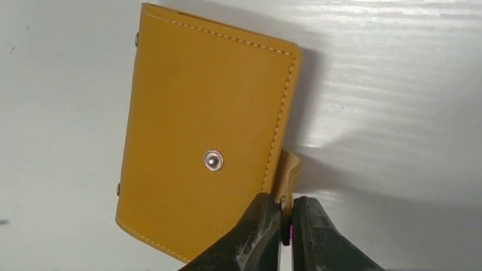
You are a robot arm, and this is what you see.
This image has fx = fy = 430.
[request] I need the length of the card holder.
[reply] 10.2 cm end to end.
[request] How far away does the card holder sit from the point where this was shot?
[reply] 16.7 cm or so.
